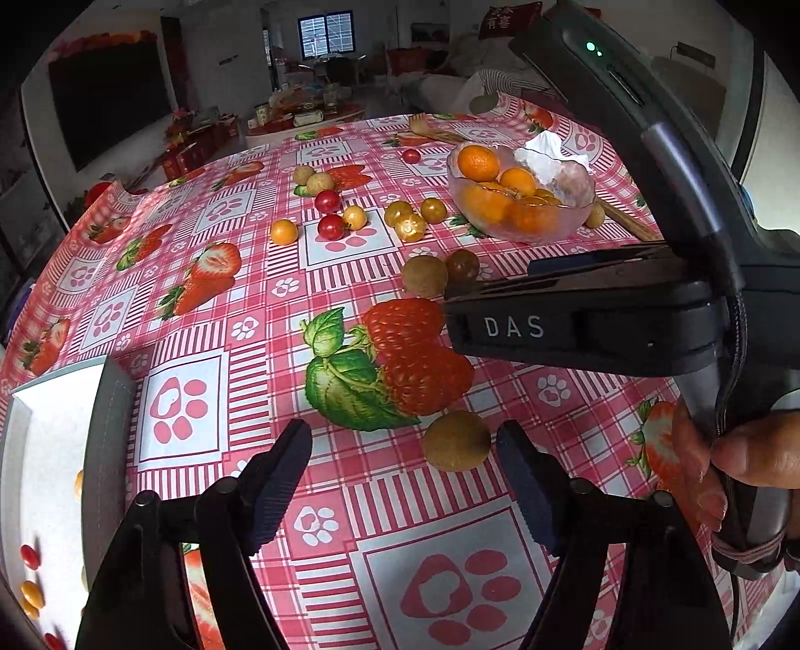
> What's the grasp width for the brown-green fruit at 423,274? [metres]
0.026
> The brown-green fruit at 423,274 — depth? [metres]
0.170
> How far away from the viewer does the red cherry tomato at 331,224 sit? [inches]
8.4
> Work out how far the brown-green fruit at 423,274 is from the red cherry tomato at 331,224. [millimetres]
91
